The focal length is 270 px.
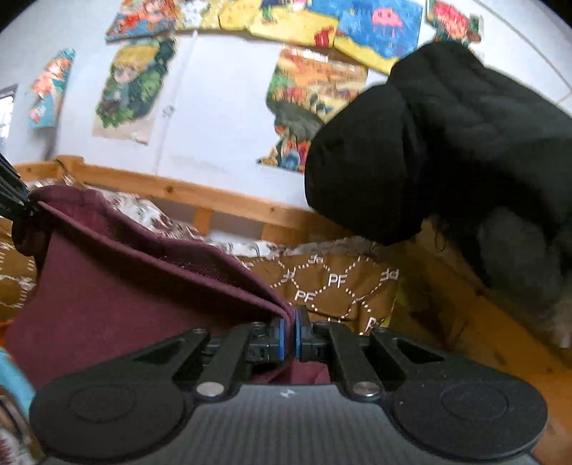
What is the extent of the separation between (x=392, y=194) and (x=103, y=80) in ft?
3.179

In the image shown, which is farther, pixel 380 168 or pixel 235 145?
pixel 235 145

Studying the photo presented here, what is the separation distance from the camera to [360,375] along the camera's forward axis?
0.062 metres

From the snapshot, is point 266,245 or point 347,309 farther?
point 266,245

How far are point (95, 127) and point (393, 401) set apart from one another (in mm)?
1013

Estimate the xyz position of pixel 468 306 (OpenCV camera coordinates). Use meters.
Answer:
(0.312, 0.101, 0.375)

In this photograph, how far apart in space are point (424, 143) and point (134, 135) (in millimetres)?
787

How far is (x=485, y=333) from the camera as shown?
31.7 centimetres

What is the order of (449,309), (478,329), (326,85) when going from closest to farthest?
(478,329)
(449,309)
(326,85)

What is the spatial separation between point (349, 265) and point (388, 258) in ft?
0.335

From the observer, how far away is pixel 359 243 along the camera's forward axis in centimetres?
57.3

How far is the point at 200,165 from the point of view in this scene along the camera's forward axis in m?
0.705

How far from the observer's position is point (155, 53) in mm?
594

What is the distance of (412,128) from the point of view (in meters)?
0.336

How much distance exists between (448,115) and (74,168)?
97.3 centimetres

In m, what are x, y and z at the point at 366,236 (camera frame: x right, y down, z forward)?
(0.141, -0.022, 0.470)

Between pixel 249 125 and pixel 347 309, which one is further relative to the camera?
pixel 249 125

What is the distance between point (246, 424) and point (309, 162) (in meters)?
0.459

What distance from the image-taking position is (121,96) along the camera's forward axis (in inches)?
24.77

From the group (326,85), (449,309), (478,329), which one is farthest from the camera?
(326,85)

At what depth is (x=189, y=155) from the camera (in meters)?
0.697

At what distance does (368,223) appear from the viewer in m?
0.432

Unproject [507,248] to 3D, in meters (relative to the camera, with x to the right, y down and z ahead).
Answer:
(0.264, 0.001, 0.239)
